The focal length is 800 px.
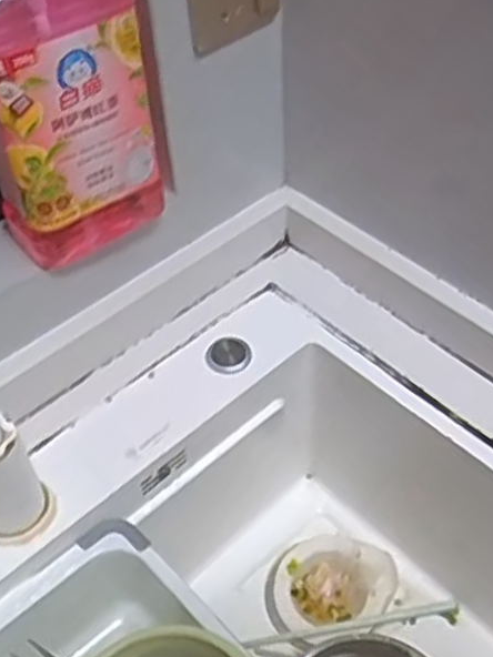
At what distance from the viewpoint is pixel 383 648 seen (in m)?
0.63

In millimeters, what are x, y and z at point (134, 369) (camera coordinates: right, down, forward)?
(-95, 34, 687)

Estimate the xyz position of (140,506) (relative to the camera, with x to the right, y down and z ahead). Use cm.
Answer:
(-8.3, 13.9, 63.5)

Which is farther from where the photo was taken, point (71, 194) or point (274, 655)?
point (274, 655)

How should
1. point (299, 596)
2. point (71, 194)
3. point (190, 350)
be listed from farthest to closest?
point (299, 596) > point (190, 350) > point (71, 194)

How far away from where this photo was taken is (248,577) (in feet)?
2.58

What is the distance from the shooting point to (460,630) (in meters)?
0.73

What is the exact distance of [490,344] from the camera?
0.64 metres

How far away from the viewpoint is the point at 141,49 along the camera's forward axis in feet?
1.76

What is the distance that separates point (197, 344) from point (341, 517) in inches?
9.96

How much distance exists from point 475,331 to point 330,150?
0.780 feet

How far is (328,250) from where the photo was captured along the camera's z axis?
73.6 centimetres

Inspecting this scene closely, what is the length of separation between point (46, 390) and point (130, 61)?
11.21 inches

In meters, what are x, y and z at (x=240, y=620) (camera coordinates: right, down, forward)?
(-0.005, 0.272, 0.760)

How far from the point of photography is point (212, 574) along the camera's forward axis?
808 millimetres

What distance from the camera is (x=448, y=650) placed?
71.8cm

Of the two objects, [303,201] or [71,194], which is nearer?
[71,194]

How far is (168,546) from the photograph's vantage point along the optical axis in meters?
0.81

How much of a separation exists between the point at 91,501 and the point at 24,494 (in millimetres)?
54

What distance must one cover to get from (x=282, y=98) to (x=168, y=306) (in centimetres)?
21.3

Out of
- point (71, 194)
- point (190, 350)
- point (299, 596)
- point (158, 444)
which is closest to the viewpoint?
point (71, 194)

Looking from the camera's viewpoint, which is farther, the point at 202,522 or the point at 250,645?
the point at 202,522

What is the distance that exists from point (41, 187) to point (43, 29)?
0.339 feet
